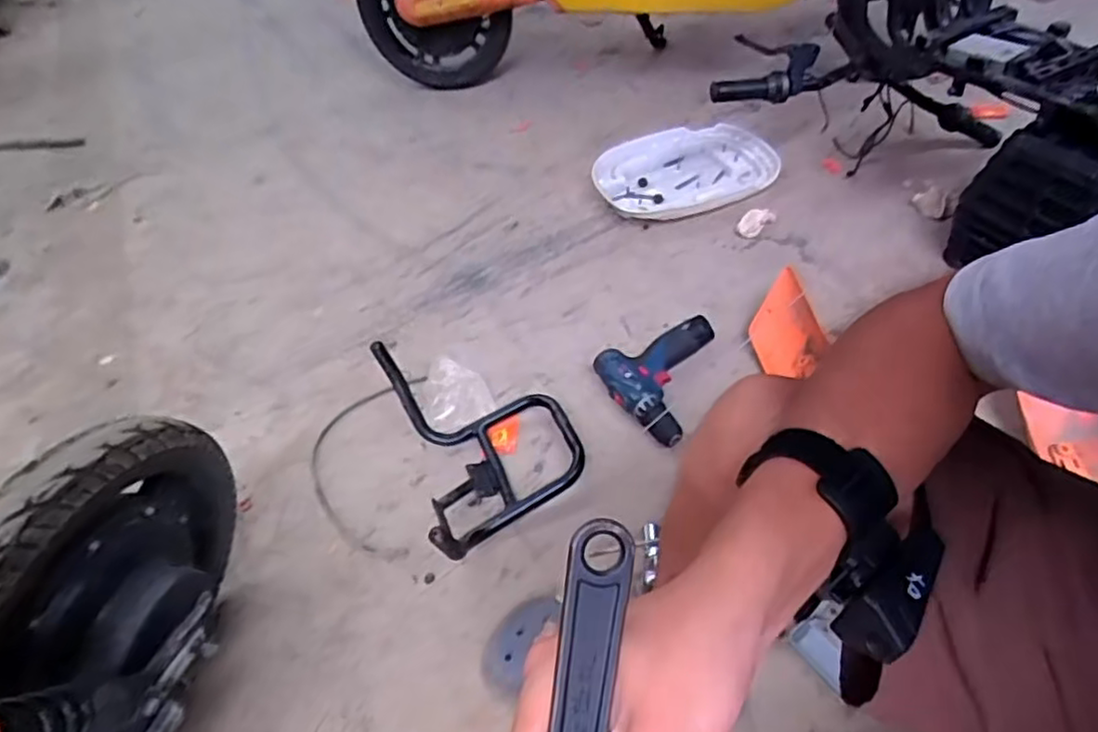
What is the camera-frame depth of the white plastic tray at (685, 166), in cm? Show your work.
Edges: (598, 193), (774, 149)
Physical span parallel to the image plane ≈ 36.8 cm
Span in the image = sqrt((774 - 598)^2 + (193 - 149)^2) = 181 px
Focal length ≈ 690 px
Distance = focal length * physical span / span in the image = 690 * 36.8 / 181 = 140.3 cm
